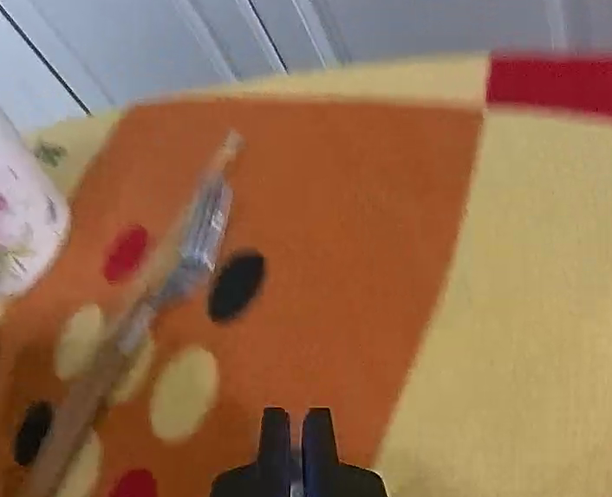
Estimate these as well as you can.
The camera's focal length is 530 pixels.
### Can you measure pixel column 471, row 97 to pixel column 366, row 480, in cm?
20.7 centimetres

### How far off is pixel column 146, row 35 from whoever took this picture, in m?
0.710 metres

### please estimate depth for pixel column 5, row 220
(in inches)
10.7 inches

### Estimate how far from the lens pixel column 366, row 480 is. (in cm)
9.5 centimetres

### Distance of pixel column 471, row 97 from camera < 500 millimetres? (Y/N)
Y

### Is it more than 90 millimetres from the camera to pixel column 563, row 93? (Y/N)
Y

